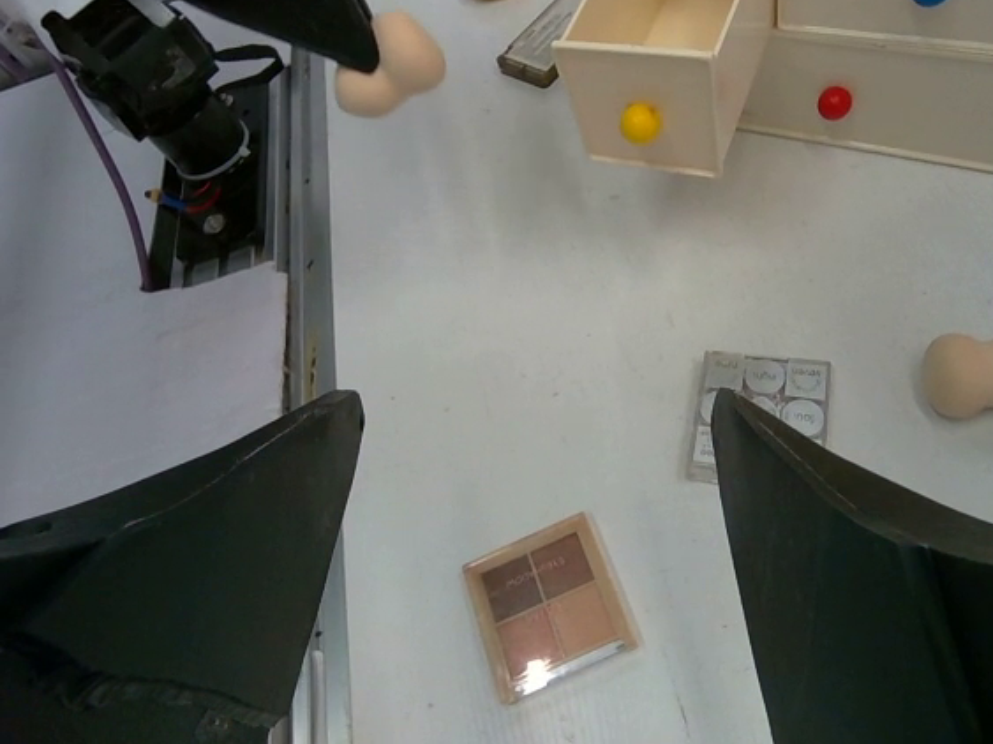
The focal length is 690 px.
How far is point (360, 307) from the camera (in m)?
0.461
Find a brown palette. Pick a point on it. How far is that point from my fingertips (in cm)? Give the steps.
Where the fingertips would meet: pixel (535, 410), depth ~ 14.9 cm
Brown palette: pixel (549, 603), depth ~ 33.1 cm
Forward = object depth - fingertip depth = 33.1 - 14.9 = 18.2 cm
Right of the fingertips ~ -0.1 cm
Down from the fingertips ~ 11.3 cm
Straight-line distance = sqrt(forward**2 + right**2 + down**2) = sqrt(18.2**2 + (-0.1)**2 + 11.3**2) = 21.4 cm
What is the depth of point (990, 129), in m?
0.377
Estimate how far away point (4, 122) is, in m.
0.705
